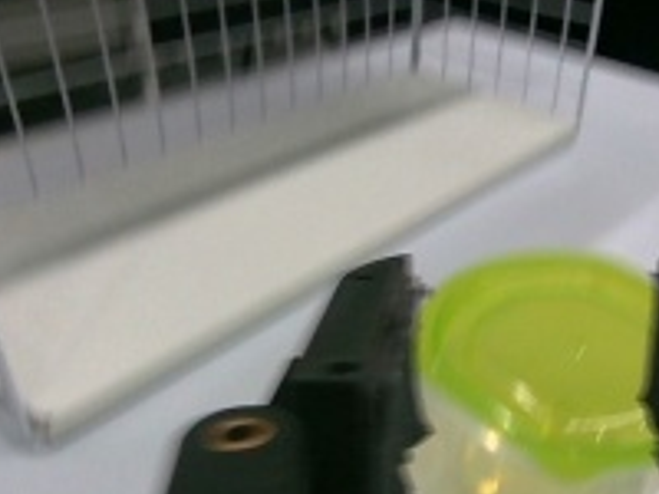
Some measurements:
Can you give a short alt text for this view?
Green-lidded tub between black gripper jaws

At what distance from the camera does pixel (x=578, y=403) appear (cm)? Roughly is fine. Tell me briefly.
Around 20 cm.

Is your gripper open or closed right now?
It is open, with its jaws apart on either side of a tub.

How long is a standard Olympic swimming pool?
An Olympic swimming pool is 50 metres long.

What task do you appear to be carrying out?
I seem to be picking up or placing a small tub with a green lid.

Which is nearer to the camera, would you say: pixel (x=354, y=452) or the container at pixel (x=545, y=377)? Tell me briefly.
Closer: pixel (x=354, y=452)

